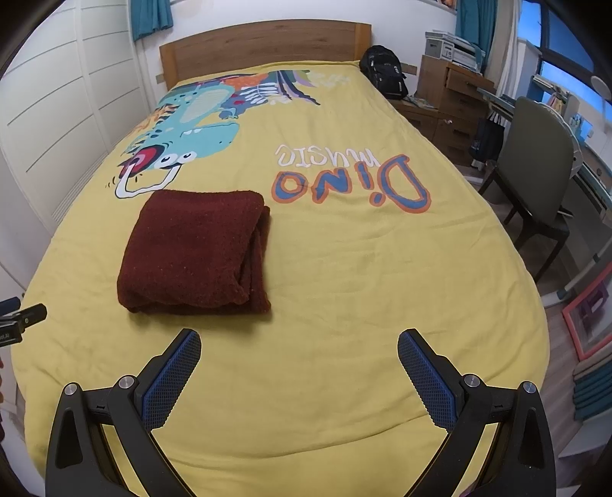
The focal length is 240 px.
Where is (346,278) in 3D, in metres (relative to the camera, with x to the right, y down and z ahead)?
(0.069, 0.026, 0.360)

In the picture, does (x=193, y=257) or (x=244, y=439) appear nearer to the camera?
(x=244, y=439)

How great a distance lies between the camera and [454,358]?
0.886 ft

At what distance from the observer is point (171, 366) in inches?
2.98

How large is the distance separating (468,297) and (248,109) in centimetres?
103.5

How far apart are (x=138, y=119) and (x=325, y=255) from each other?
79.06 inches

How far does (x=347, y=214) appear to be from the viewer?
43.5cm

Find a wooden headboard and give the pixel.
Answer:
[264,42]

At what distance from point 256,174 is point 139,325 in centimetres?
40.6

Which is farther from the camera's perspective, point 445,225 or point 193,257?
point 445,225

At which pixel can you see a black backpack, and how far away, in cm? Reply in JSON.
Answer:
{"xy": [384, 71], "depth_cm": 114.4}

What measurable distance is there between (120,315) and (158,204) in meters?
0.213

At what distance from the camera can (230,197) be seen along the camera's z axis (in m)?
0.376

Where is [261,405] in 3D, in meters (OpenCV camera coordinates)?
(-0.051, 0.182, 0.256)

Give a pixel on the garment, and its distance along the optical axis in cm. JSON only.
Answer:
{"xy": [195, 252], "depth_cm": 30.8}

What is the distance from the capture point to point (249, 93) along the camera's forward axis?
101.5cm

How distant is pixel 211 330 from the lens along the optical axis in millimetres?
315

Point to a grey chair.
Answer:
[536,172]

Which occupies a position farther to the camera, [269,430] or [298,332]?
[298,332]

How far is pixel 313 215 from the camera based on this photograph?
43.8cm

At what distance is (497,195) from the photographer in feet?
3.978
